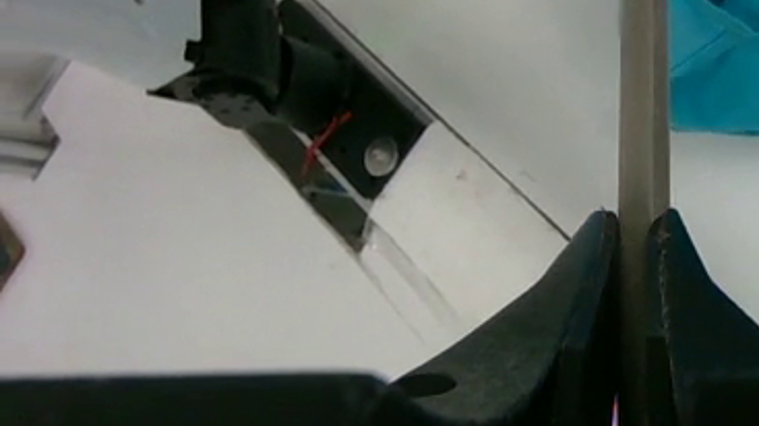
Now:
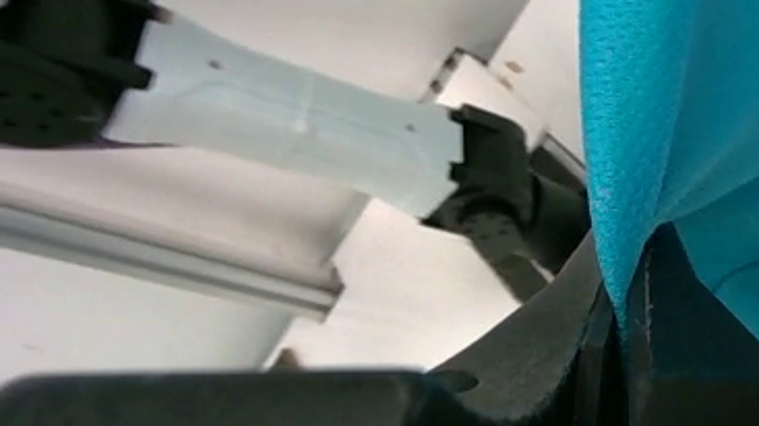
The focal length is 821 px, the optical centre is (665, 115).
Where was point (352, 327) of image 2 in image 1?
[72, 183]
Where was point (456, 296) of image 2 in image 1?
[194, 149]
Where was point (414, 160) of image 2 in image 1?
[142, 36]
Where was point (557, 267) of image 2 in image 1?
[317, 135]
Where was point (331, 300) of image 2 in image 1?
[44, 155]
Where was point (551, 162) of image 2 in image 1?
[301, 17]
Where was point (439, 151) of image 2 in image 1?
[174, 27]
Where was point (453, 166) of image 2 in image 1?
[191, 44]
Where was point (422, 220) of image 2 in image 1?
[151, 91]
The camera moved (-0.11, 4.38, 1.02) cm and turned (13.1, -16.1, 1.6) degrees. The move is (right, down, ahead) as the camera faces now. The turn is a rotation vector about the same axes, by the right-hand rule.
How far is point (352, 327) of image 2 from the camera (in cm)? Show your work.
Match in image 1: (72, 183)
Lens distortion: too large to triangulate
Depth ≈ 82.2 cm
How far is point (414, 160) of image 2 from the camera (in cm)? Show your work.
Match in image 1: (142, 36)
Lens distortion: too large to triangulate
Depth ≈ 50.8 cm
